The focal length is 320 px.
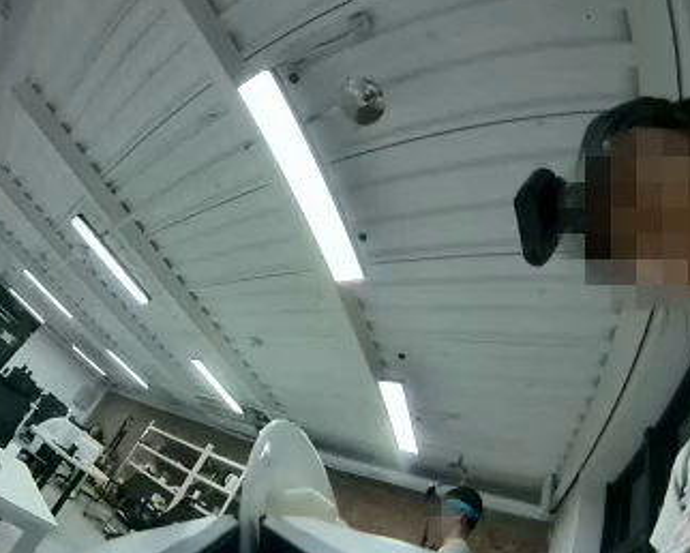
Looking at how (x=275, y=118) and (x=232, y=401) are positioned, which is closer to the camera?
(x=275, y=118)

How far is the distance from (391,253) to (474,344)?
0.754m

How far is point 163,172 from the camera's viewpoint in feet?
6.225

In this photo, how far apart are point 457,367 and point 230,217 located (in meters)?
1.751

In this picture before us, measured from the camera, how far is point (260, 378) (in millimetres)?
3271

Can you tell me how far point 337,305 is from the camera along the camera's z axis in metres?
1.899

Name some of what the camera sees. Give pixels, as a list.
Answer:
- plate [279,461]

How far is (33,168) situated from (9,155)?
1.359 ft

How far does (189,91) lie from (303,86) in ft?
2.040

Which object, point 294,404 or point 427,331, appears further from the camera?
point 294,404

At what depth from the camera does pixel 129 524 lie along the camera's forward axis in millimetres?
2168

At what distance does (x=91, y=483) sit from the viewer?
9.015ft

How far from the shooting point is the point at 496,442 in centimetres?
246.0

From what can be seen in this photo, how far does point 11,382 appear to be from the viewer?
1186mm

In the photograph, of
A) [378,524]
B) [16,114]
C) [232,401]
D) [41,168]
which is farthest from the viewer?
[232,401]

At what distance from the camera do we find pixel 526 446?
2.342 metres

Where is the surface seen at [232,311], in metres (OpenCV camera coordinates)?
(-0.947, 0.279, 2.645)

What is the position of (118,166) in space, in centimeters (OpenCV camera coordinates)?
(-151.8, -87.7, 196.2)
